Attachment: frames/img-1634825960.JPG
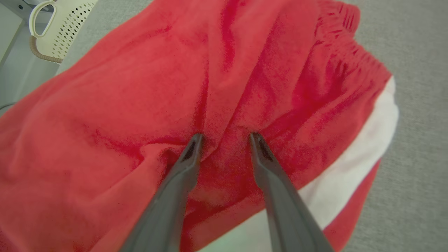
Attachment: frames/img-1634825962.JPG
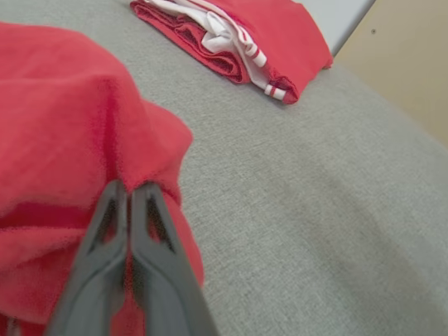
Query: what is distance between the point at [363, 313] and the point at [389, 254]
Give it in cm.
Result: 7.1 cm
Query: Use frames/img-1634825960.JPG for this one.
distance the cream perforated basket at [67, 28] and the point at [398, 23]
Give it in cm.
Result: 68.4 cm
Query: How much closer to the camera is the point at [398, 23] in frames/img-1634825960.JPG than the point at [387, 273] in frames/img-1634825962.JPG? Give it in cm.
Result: 16.5 cm
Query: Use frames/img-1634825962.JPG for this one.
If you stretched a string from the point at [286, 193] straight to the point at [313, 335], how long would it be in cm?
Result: 10.2 cm
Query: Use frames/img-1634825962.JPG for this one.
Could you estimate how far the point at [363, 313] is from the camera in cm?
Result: 25.9 cm
